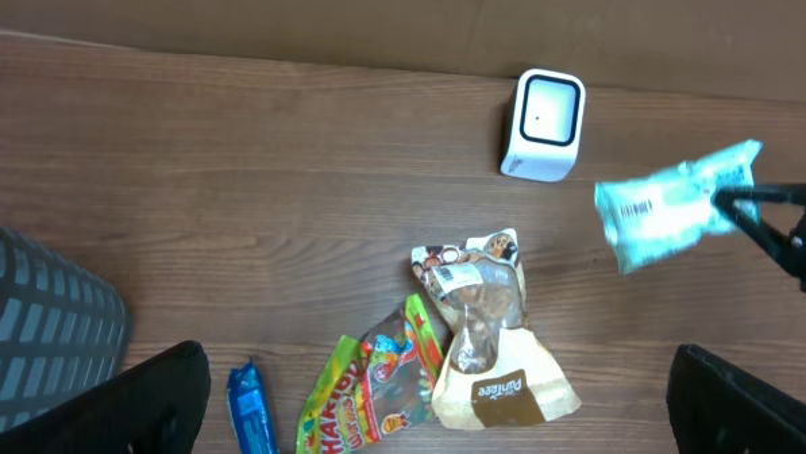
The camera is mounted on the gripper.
[request] What is the forward (approach-axis) distance from the jaw tips to the snack pouch at [502, 385]? Roughly is fine.
[reply] About 27 centimetres.
[request] Gripper-to-snack pouch at [502, 385] alignment offset, please. Roughly is fine.
[reply] Go 7 centimetres right and 31 centimetres down.
